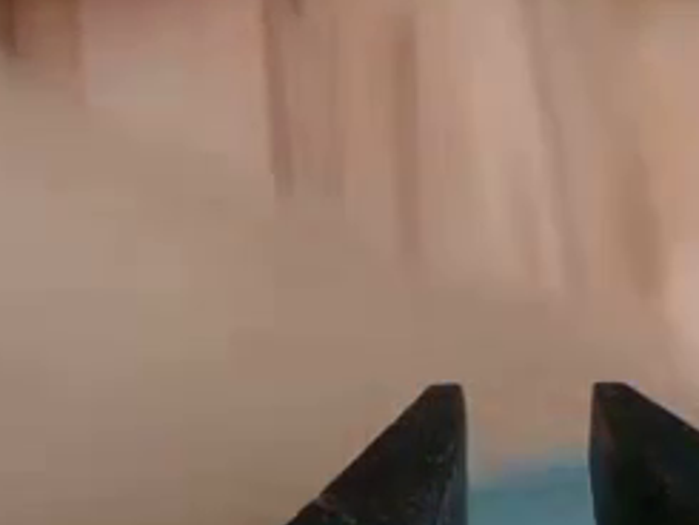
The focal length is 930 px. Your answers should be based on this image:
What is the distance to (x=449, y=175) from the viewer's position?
24.2cm

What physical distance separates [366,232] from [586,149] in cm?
7.0

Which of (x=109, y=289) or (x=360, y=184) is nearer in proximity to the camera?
(x=109, y=289)

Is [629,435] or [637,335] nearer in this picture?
[629,435]

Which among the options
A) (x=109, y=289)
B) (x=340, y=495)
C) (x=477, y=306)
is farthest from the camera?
(x=477, y=306)

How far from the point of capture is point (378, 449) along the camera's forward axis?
86 mm

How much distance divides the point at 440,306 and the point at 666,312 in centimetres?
6.5

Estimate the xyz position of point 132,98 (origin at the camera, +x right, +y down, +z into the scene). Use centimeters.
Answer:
(-5.2, -4.0, 23.2)

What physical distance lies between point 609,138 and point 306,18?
0.09m

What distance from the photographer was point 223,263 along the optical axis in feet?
0.67

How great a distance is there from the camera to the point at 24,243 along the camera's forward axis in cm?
19.4

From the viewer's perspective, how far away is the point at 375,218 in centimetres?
23.3

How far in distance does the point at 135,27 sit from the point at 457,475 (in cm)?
18.1

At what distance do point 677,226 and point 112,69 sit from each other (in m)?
0.15

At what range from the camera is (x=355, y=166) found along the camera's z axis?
0.24m

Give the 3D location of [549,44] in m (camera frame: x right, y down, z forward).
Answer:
(0.058, -0.063, 0.262)

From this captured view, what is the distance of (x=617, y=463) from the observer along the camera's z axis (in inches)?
3.58

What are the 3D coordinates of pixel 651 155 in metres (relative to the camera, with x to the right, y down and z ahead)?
(0.087, -0.031, 0.256)

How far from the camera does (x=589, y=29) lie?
266 millimetres

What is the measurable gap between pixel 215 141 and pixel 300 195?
0.081ft

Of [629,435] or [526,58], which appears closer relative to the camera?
[629,435]

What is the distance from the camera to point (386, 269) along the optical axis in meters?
0.23

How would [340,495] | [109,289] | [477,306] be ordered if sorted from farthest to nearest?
1. [477,306]
2. [109,289]
3. [340,495]
